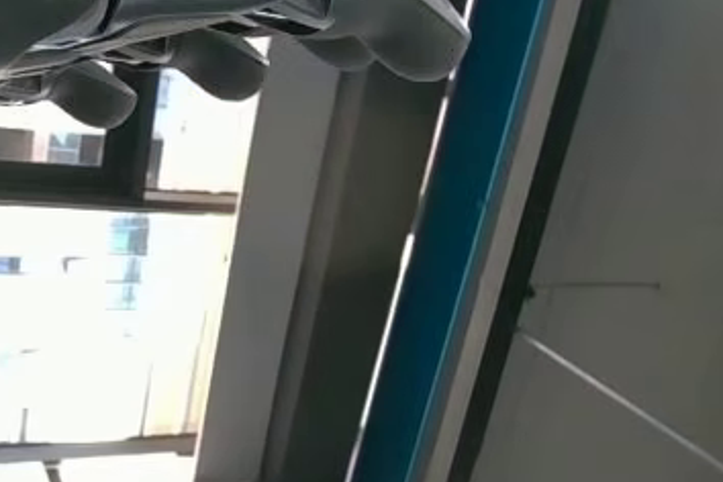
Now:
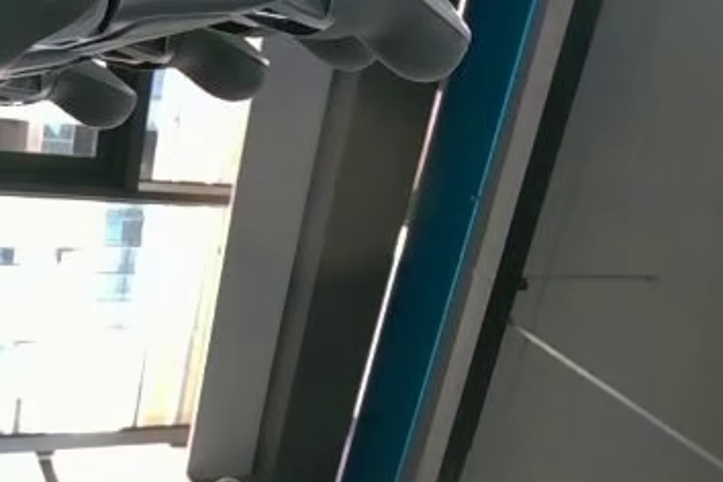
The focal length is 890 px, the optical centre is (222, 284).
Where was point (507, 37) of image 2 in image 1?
[512, 45]
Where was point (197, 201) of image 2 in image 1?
[202, 209]
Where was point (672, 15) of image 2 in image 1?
[679, 22]
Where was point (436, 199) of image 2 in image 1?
[441, 205]
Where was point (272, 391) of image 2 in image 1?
[279, 399]
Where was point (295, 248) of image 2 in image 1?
[301, 256]
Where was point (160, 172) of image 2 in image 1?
[165, 181]
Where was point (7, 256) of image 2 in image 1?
[13, 265]
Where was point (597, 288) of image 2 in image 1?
[605, 296]
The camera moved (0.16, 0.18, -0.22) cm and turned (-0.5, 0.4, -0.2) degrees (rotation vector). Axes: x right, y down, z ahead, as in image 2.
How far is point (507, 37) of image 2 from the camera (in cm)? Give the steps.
In image 1: (512, 45)
Lens distortion: small
Corrected for the turn = (512, 45) rotated by (0.5, -0.4, 0.2) degrees = (507, 38)
Parallax in y = 38 - 37 = 1 px, too small to triangulate
Estimated depth ~ 176.9 cm
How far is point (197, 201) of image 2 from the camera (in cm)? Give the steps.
In image 1: (202, 209)
Lens distortion: small
Corrected for the turn = (202, 209) rotated by (0.5, -0.4, 0.2) degrees = (196, 201)
Parallax in x = 196 - 197 = -1 px, too small to triangulate
Estimated depth ~ 369.6 cm
